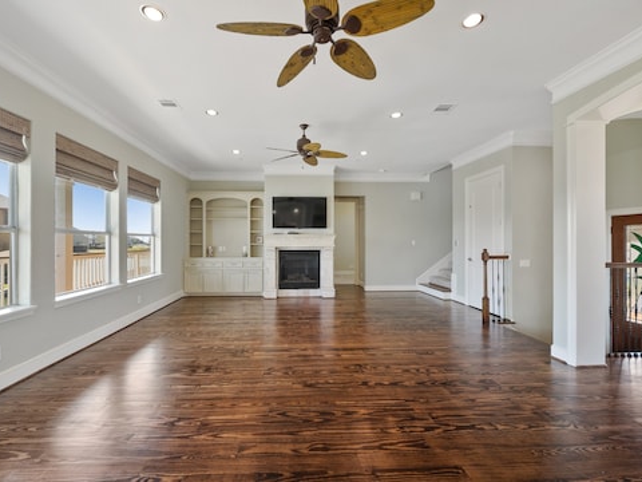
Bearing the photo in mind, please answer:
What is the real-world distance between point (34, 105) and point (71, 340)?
2.29 meters

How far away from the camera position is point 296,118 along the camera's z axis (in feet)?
12.4

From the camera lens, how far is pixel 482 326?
434 centimetres

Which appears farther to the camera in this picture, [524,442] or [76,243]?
[76,243]

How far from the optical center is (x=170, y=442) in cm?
175

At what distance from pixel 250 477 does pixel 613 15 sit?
12.1 feet

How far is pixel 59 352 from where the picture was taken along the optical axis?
9.30 feet

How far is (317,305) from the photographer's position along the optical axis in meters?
5.56

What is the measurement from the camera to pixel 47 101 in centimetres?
271

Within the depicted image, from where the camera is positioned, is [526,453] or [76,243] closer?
[526,453]

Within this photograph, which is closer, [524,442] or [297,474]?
[297,474]

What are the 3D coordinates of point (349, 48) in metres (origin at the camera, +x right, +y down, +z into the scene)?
(0.17, -1.19, 1.87)

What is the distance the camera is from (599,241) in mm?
2943

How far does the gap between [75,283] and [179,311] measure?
1.64 meters

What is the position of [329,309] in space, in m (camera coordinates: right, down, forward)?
(0.13, 1.20, 5.25)

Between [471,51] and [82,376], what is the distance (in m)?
4.28

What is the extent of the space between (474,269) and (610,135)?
2.66 m

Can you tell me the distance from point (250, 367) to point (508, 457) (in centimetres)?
202

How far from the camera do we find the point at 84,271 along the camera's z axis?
381cm

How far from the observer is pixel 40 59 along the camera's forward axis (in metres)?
2.43

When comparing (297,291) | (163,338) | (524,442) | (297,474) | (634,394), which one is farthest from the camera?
(297,291)

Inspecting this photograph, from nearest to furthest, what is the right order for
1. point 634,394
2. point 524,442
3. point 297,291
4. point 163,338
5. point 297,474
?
1. point 297,474
2. point 524,442
3. point 634,394
4. point 163,338
5. point 297,291

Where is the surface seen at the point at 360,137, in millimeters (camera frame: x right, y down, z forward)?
(571, -1553, 4534)
